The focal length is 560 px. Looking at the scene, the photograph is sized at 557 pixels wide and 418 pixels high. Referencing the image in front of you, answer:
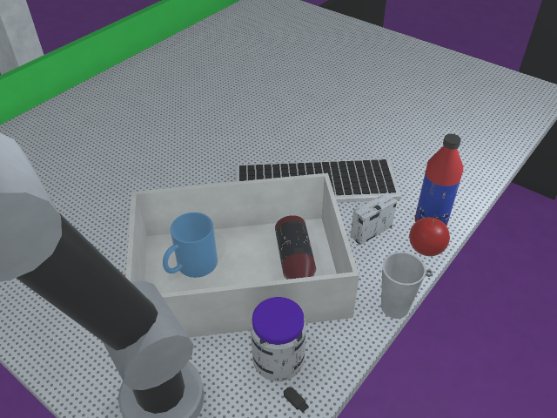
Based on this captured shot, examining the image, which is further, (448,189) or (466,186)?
(466,186)

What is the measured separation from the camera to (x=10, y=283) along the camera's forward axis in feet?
3.479

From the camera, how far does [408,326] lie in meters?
1.711

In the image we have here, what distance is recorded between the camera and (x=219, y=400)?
2.920 feet

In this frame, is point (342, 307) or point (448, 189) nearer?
point (342, 307)

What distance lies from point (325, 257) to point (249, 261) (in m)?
0.149

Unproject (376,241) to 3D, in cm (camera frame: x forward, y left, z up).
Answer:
(113.2, -19.8, -6.6)

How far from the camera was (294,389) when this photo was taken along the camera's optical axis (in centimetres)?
89.4

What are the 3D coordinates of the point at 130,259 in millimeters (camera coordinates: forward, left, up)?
(943, 250, -86)

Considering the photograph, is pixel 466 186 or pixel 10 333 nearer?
pixel 10 333

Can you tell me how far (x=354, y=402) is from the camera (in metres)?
1.537

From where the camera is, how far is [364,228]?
43.09 inches

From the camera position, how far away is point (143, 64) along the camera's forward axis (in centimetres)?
163.6

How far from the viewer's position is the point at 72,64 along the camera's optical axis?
1.519 metres

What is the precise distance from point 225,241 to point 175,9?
93.2cm

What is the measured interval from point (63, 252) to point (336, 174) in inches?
31.09

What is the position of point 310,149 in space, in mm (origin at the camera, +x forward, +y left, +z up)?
(1348, -77, 144)

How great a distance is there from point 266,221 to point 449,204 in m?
0.367

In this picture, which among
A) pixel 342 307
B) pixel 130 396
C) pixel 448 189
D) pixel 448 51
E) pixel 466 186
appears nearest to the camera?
pixel 130 396

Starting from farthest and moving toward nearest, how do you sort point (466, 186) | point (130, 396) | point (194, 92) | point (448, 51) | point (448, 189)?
1. point (448, 51)
2. point (194, 92)
3. point (466, 186)
4. point (448, 189)
5. point (130, 396)

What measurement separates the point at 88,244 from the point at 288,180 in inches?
21.43

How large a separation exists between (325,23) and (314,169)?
2.453 ft

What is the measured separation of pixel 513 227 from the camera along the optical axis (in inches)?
79.05
